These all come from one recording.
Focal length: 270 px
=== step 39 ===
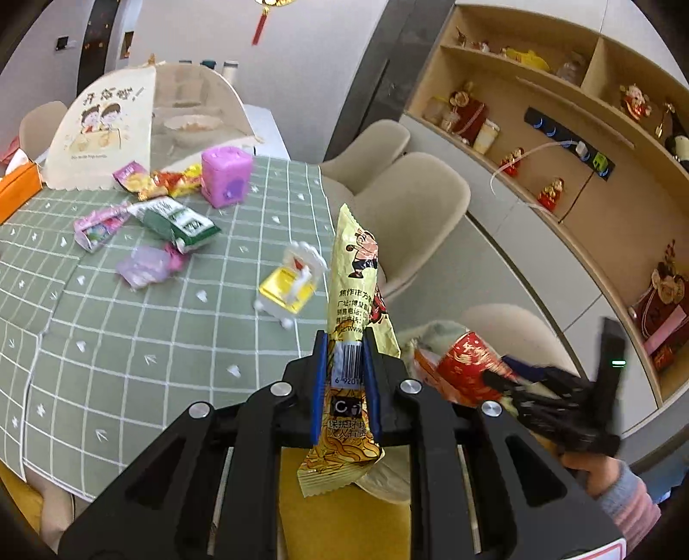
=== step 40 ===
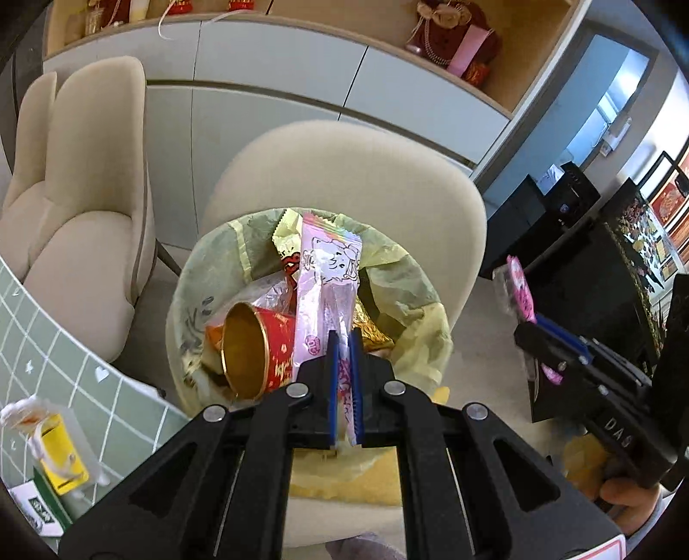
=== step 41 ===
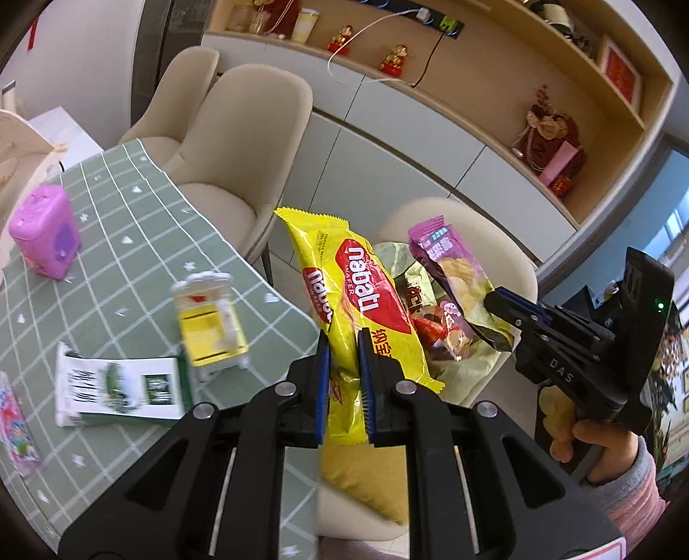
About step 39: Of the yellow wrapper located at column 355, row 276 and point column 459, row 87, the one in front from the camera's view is the yellow wrapper located at column 355, row 276.
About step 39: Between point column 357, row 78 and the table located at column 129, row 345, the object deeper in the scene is point column 357, row 78.
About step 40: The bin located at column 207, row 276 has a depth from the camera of 7.6 in.
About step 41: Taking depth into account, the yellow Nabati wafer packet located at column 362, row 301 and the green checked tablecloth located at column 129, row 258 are 11.8 in apart.
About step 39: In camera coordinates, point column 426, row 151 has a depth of 42.9 in.
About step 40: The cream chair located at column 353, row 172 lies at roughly 10.2 in from the camera.
